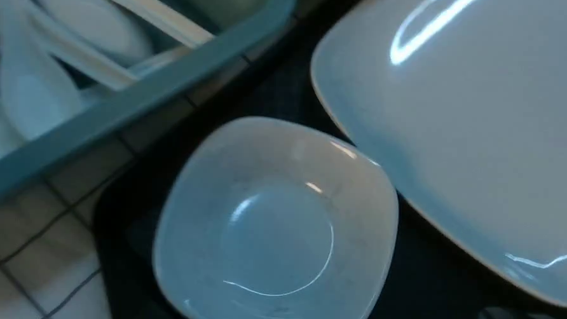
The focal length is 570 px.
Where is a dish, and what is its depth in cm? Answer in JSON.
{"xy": [272, 234], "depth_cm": 32.6}
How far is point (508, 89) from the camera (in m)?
0.377
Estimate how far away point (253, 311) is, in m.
0.308
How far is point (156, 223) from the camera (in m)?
0.321
